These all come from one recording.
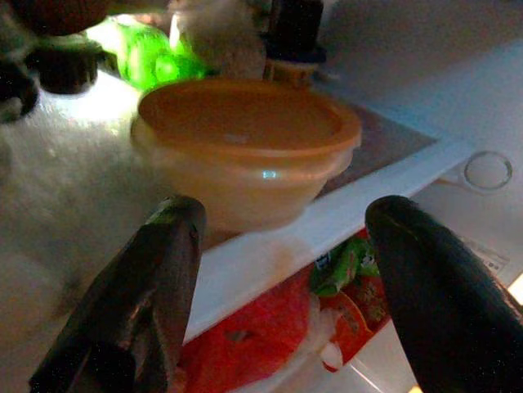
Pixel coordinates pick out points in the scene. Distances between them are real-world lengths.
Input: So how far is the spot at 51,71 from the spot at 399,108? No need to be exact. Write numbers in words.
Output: thirty-nine centimetres
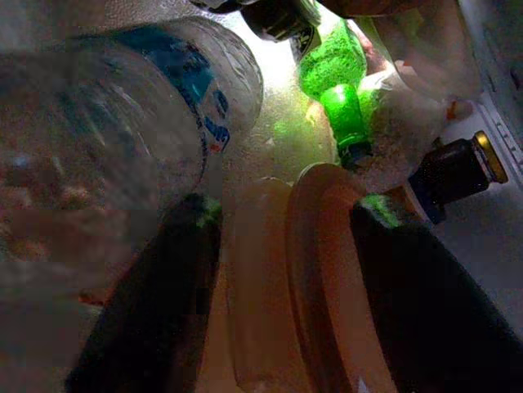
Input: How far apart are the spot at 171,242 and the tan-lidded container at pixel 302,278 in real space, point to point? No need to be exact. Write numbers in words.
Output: four centimetres
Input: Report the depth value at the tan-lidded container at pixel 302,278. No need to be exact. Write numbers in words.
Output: nine centimetres
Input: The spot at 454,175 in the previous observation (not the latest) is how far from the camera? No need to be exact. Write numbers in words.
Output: forty centimetres
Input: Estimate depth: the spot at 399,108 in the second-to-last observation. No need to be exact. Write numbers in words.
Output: forty-two centimetres
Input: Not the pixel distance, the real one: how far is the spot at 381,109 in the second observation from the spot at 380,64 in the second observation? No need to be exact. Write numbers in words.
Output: six centimetres
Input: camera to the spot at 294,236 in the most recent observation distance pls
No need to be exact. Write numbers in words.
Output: nine centimetres
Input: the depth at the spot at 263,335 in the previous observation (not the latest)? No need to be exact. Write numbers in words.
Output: thirty centimetres
